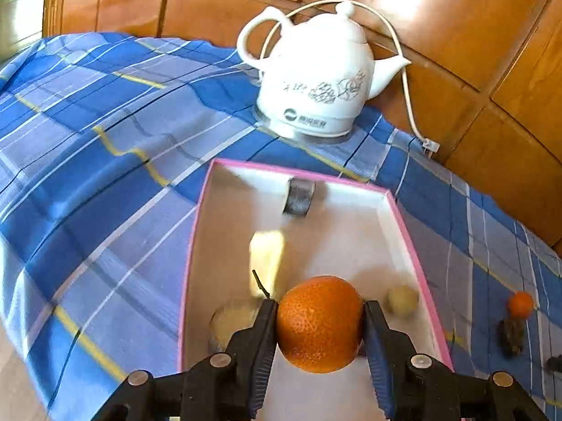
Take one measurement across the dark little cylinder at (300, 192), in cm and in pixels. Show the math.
Real size ≈ 3.5 cm
Opposite edges: (296, 217), (303, 178)
Size in the image = √((303 − 296)² + (217 − 178)²) = 40 px
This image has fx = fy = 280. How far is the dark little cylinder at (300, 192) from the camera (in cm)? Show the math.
Distance from the camera = focal length × real size ÷ size in the image = 280 × 3.5 ÷ 40 = 24.5 cm
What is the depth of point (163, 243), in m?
0.199
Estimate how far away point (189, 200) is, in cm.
23.6
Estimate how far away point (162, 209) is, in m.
0.219
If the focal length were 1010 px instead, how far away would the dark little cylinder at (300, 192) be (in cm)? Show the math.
Distance from the camera = focal length × real size ÷ size in the image = 1010 × 3.5 ÷ 40 = 88.4 cm
